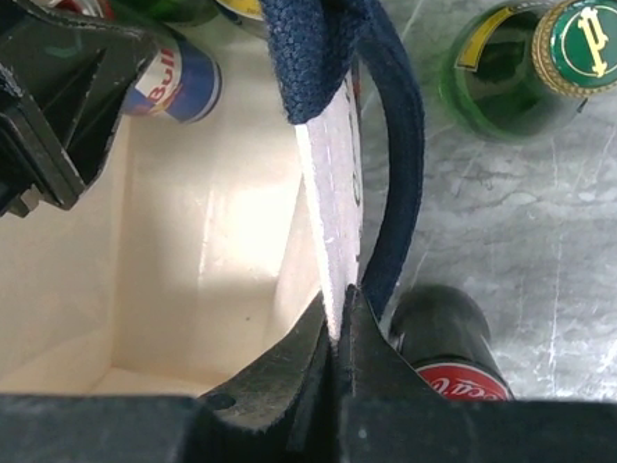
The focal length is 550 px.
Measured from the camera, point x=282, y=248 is 36.8 centimetres away.
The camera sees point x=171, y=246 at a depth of 38.2 centimetres.
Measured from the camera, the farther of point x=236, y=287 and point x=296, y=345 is point x=236, y=287.
